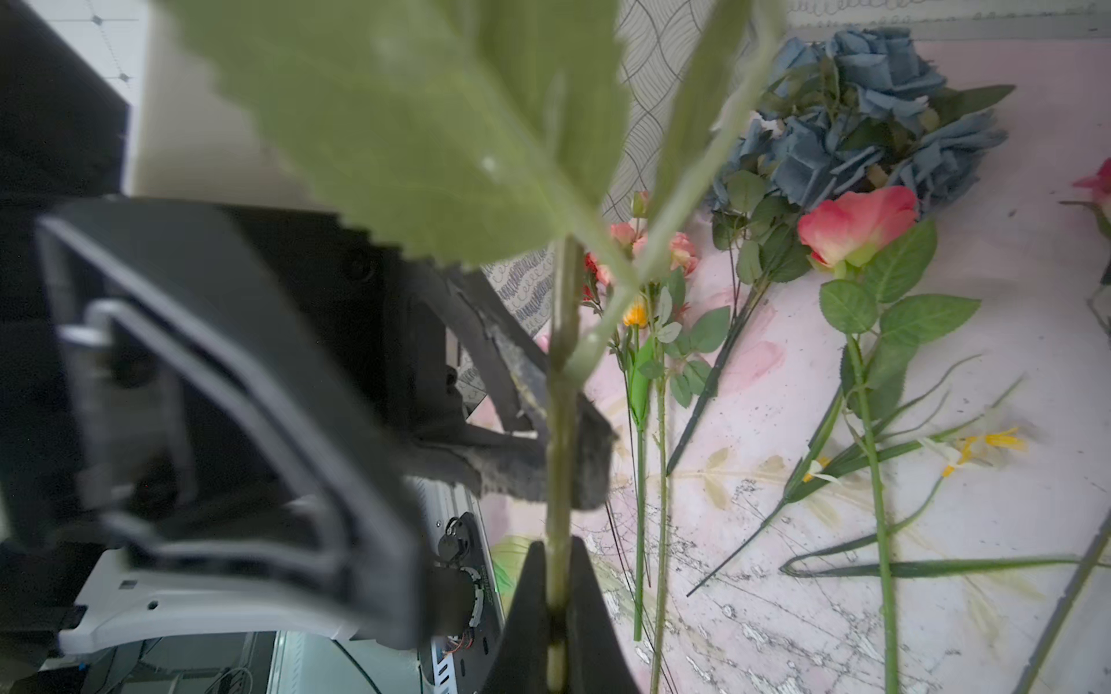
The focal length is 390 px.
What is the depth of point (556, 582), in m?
0.07
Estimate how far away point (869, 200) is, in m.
0.29
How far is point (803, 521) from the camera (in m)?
0.29
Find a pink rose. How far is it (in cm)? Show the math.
Position in the image: (860, 226)
Edges: (841, 196), (880, 249)
Size in pixels = √((880 − 841)² + (249 − 196)²) = 66 px
Physical size ≈ 4.8 cm
Depth = focal length × physical size / size in pixels = 390 × 4.8 / 66 = 28.4 cm
